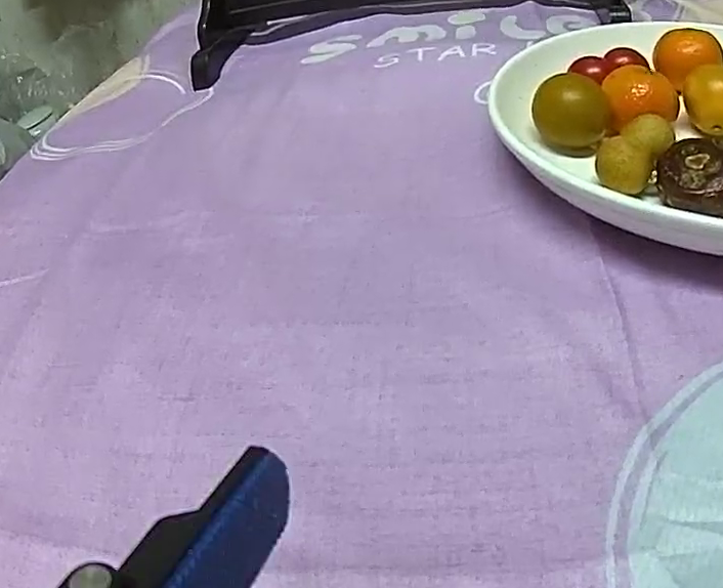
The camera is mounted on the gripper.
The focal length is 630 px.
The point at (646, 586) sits 6 inches from the camera.
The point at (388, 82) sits 16 inches from the camera.
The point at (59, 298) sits 12 inches from the camera.
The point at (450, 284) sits 10 inches from the camera.
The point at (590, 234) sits 10 inches from the camera.
